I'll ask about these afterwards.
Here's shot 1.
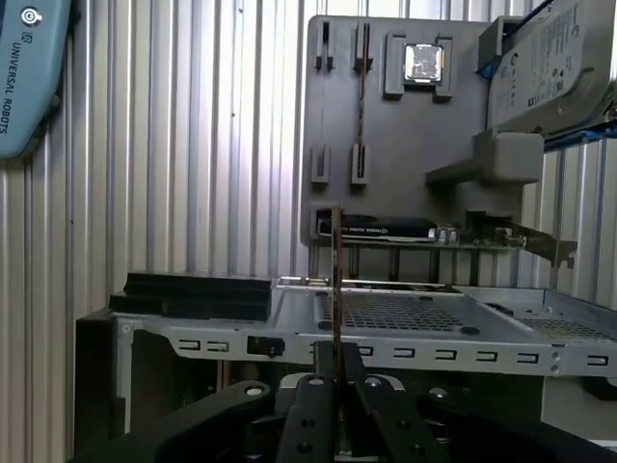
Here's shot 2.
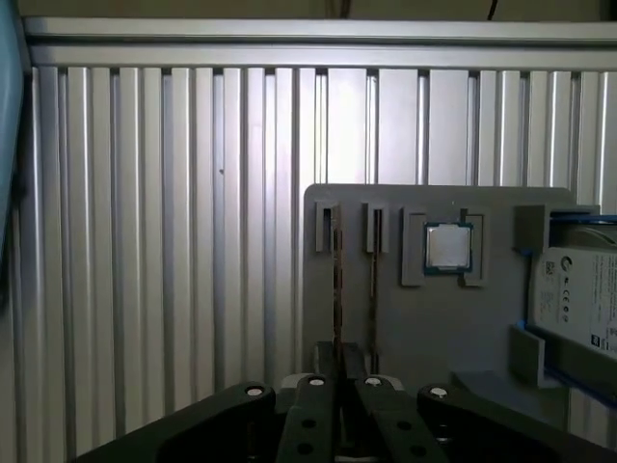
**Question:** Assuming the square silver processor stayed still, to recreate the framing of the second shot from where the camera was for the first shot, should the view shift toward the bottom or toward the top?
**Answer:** Toward the top

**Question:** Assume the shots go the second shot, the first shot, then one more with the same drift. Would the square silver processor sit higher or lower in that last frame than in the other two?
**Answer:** Higher

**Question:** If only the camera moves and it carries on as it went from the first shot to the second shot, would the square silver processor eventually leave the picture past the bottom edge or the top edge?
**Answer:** The bottom edge

